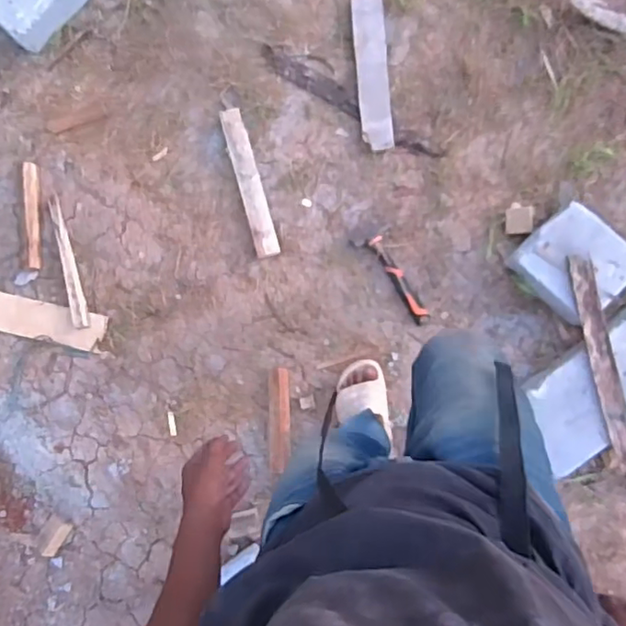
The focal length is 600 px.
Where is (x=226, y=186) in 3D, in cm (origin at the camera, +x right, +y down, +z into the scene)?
(-21.8, -32.1, 151.1)

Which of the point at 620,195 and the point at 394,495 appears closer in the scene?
the point at 394,495

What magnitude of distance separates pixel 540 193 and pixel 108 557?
139.9cm

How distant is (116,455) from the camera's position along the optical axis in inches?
60.07

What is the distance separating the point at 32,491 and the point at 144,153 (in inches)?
35.91

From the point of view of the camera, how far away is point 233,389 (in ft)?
4.933

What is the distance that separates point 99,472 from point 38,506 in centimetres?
18.1

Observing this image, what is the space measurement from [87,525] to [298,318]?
74.4 centimetres

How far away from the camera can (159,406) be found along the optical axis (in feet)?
4.999

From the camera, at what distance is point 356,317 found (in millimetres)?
1489

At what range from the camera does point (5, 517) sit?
5.022ft

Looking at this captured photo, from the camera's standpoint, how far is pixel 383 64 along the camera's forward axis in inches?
59.01

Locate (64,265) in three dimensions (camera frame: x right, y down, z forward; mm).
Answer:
(-641, -124, 1546)

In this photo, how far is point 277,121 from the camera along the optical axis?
1.506 meters

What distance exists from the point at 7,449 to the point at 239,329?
2.225 ft

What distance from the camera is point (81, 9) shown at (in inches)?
61.42

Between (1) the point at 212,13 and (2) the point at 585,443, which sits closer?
(2) the point at 585,443

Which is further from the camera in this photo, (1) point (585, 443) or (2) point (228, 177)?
(2) point (228, 177)

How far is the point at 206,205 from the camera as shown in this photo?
4.981 feet

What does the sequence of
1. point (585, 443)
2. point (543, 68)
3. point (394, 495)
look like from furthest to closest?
1. point (543, 68)
2. point (585, 443)
3. point (394, 495)

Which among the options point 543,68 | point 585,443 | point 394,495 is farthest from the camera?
point 543,68

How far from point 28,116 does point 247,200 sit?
2.113 feet

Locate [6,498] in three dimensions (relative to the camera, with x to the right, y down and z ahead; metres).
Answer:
(-0.784, 0.476, 1.534)
